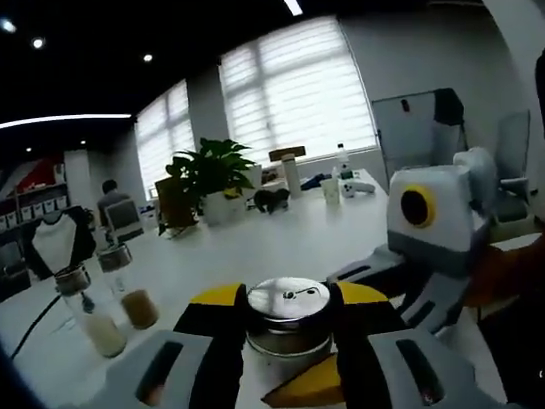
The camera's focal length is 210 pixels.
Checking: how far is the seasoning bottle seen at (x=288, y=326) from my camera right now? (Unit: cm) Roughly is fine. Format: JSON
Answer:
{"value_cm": 8}
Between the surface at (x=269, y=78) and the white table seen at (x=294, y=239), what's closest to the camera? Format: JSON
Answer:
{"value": "white table seen at (x=294, y=239)"}
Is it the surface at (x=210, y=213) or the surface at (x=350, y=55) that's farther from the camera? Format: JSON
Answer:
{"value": "surface at (x=350, y=55)"}
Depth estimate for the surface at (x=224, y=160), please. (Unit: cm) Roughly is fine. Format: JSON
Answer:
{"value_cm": 81}
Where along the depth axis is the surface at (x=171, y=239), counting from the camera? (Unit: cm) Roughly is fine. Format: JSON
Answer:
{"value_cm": 77}
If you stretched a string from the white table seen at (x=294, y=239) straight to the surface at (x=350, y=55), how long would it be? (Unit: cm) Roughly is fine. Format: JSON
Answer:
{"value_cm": 229}
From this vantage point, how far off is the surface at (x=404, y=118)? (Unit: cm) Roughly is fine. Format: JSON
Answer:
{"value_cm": 151}
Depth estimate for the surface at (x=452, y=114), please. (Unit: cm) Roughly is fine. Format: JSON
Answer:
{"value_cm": 121}
